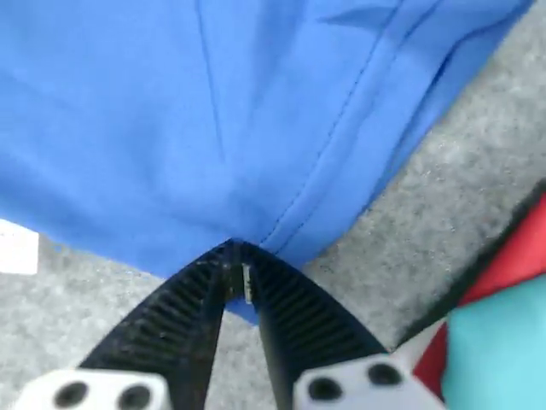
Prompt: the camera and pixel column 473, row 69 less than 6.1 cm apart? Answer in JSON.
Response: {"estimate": false}

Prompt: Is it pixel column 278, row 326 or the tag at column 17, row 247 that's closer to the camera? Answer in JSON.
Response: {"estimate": "pixel column 278, row 326"}

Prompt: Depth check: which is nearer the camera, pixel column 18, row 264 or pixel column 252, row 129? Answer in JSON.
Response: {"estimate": "pixel column 252, row 129"}

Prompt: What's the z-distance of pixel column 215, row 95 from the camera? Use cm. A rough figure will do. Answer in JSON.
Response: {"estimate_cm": 12}

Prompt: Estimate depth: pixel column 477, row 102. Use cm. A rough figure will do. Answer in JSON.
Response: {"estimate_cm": 12}

